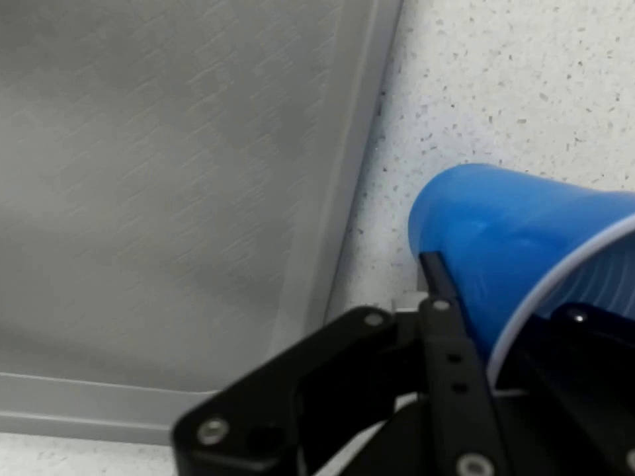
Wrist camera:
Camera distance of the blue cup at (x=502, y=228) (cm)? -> 13.0 centimetres
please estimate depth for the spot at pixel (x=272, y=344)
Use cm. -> 23.8 centimetres
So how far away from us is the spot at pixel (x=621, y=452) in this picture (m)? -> 0.070 metres
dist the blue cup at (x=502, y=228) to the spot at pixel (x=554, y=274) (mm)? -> 32 millimetres
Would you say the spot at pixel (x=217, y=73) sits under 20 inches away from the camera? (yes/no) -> yes
